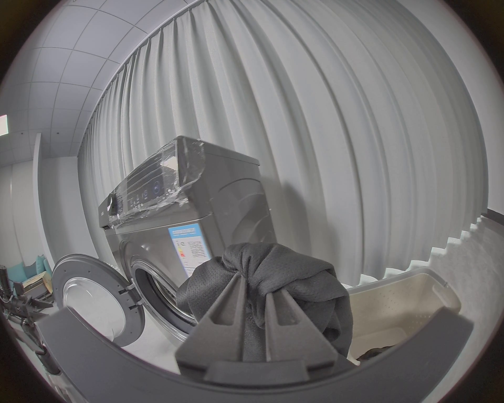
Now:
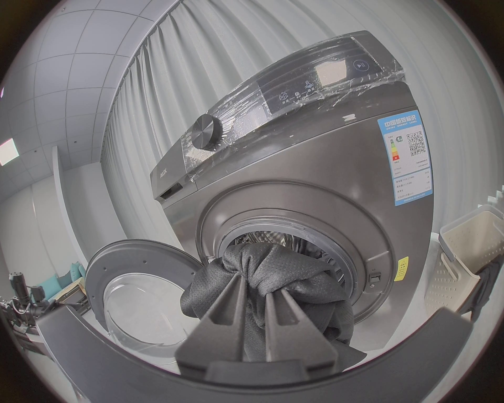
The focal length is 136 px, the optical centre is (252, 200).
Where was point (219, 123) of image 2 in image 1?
[117, 202]
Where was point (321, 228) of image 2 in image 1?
[166, 279]
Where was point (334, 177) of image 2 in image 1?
[158, 255]
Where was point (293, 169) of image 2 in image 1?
[143, 243]
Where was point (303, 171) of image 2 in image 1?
[147, 246]
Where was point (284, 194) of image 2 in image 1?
[146, 253]
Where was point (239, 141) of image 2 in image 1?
[122, 219]
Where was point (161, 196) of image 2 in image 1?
[103, 227]
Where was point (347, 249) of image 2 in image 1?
hidden
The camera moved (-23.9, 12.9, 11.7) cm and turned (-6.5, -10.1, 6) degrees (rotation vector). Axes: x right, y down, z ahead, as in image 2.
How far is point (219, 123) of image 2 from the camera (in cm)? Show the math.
Same point in image 1: (117, 202)
Lens distortion: too large to triangulate
Depth by eye ≈ 19.6 cm
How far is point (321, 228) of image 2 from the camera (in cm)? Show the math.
Same point in image 1: (166, 279)
Lens distortion: too large to triangulate
Depth by eye ≈ 19.4 cm
